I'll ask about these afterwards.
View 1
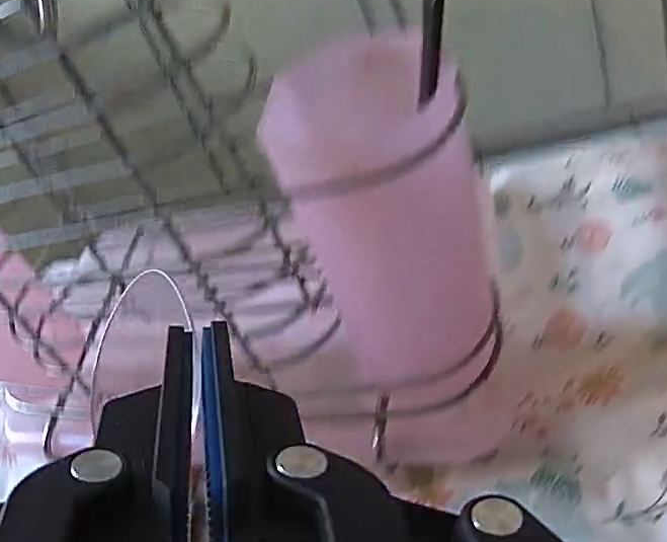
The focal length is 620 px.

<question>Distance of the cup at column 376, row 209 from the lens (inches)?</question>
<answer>7</answer>
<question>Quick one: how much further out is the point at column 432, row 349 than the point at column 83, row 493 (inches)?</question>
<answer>6</answer>
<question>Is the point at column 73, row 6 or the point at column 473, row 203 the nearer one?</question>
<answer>point at column 473, row 203</answer>
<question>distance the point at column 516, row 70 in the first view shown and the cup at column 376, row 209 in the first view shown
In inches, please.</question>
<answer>39</answer>
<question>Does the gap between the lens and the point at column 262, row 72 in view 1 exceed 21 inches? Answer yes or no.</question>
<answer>Yes</answer>
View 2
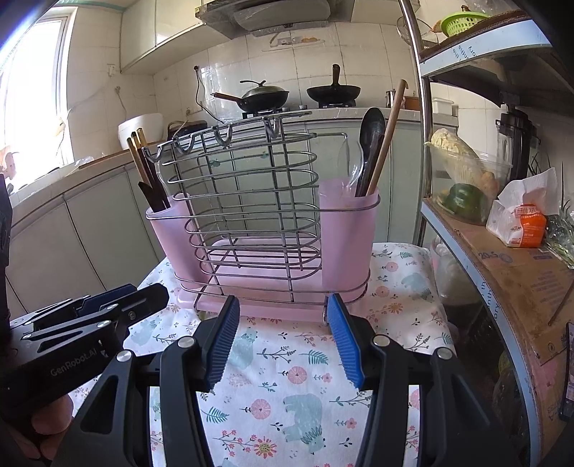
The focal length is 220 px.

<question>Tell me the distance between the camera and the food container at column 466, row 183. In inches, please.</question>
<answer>15</answer>
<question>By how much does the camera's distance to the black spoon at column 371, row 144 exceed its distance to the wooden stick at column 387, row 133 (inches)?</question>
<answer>1</answer>
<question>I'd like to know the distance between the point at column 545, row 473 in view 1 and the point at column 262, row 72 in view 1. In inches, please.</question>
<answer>39</answer>
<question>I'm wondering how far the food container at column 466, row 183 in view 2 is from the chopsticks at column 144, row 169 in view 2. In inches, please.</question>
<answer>25</answer>
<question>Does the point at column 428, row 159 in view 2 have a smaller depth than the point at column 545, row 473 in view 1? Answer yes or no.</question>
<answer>No</answer>
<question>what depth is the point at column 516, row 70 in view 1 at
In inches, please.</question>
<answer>41</answer>
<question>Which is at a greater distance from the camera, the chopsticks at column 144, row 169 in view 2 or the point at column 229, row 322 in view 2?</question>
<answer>chopsticks at column 144, row 169 in view 2</answer>
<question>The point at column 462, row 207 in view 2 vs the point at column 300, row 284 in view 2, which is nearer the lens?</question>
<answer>point at column 300, row 284 in view 2</answer>
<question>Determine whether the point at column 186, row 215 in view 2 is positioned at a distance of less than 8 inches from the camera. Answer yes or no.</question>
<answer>No</answer>
